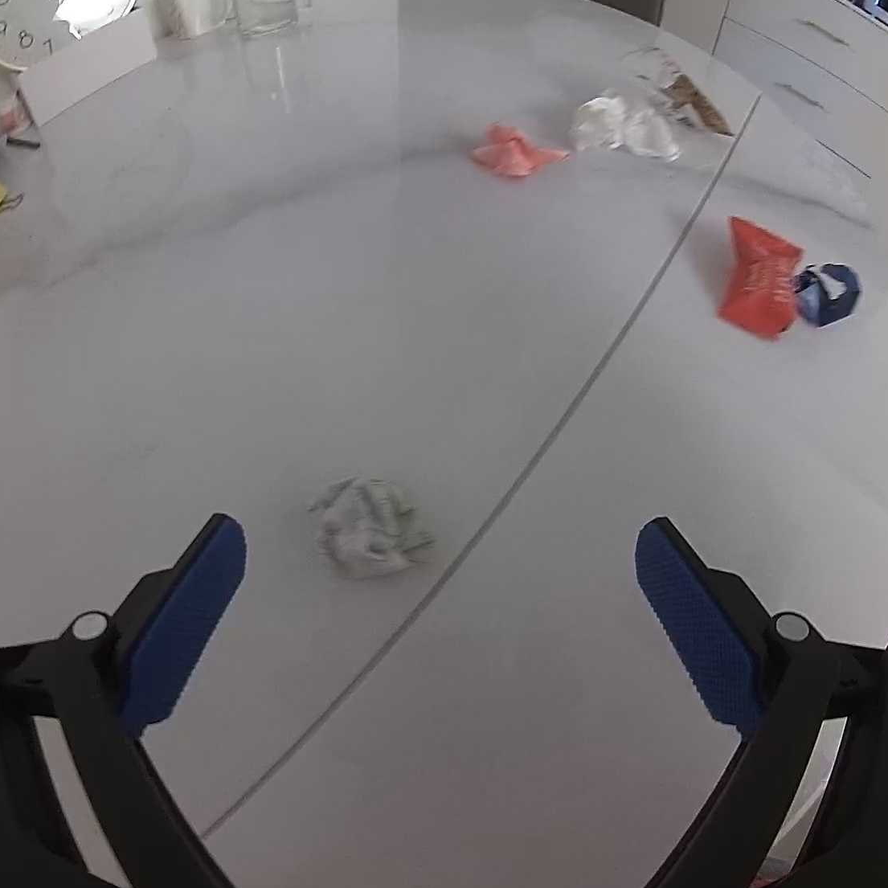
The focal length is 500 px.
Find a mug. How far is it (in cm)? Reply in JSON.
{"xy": [195, 6], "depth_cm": 47.1}
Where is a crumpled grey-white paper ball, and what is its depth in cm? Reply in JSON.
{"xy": [372, 529], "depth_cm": 16.6}
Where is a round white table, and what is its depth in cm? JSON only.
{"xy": [288, 320], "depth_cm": 23.3}
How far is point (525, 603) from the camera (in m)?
0.168
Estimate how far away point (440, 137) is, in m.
0.325
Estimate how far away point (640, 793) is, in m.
0.126
